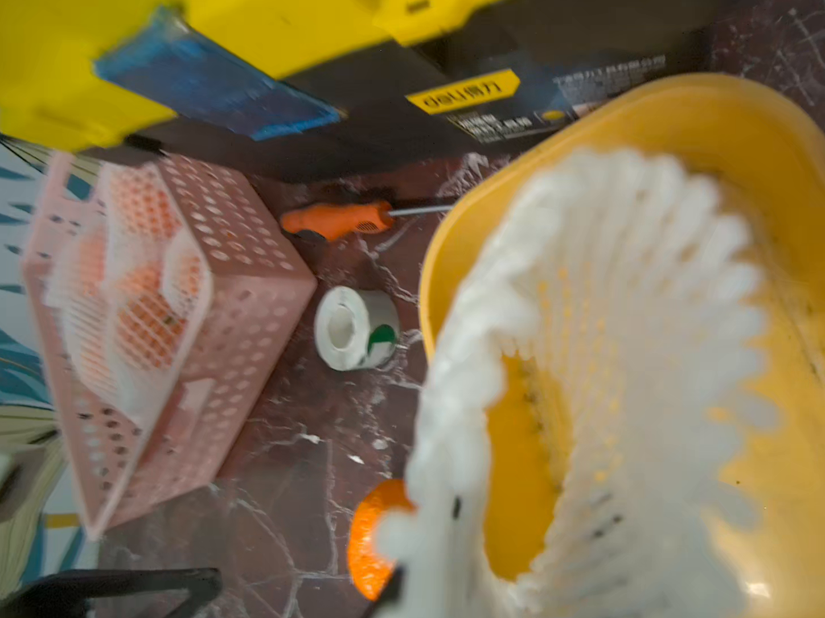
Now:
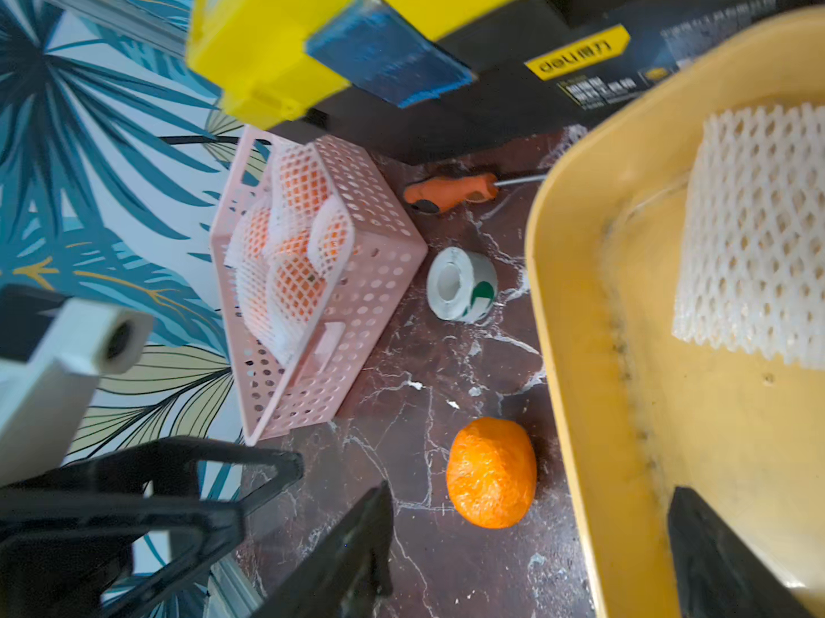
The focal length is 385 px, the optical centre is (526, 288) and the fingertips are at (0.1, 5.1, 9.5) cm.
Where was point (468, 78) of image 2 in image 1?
[334, 115]
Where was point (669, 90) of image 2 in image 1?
[562, 142]
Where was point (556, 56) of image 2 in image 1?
[441, 92]
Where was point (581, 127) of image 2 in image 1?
[480, 156]
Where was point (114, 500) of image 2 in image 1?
out of view
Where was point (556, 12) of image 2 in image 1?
[427, 59]
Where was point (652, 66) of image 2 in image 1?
[548, 108]
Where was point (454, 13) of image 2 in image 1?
[298, 53]
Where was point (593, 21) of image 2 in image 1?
[476, 66]
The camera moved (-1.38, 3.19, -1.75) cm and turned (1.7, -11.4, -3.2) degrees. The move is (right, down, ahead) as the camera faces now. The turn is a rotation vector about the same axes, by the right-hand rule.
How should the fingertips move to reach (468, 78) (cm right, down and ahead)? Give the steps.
Same point in image 1: (334, 115)
Lens distortion: small, but non-square pixels can throw off triangulation
Depth by eye ≈ 19.0 cm
Right of the camera ≈ -2.9 cm
Down from the camera ≈ -9.7 cm
From the fingertips = (right, down, depth) − fingertips = (-2.9, -9.7, 19.0) − (0.1, 5.1, 9.5) = (-3.0, -14.8, 9.5) cm
If I closed now, would that point be between the fingertips? no
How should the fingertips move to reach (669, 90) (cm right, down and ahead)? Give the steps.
Same point in image 1: (562, 142)
Lens distortion: small
Corrected for the turn = (562, 142) rotated by (-1.7, 11.4, 3.2) degrees = (649, 154)
Parallax in y = 154 − 90 = 64 px
Pixels from centre = 154 − 288 = -134 px
Depth = (focal length × move down − pixels from centre × move ahead) / parallax = (385 × 3.19 − (-134) × (-1.75)) / 64 = (1228.15 − 234.5) / 64 = 993.65 / 64 = 15.5 cm
Right of the camera ≈ 5.8 cm
Down from the camera ≈ -7.5 cm
From the fingertips = (right, down, depth) − fingertips = (5.8, -7.5, 15.5) − (0.1, 5.1, 9.5) = (5.7, -12.6, 6.0) cm
If I closed now, would that point be between the fingertips? no
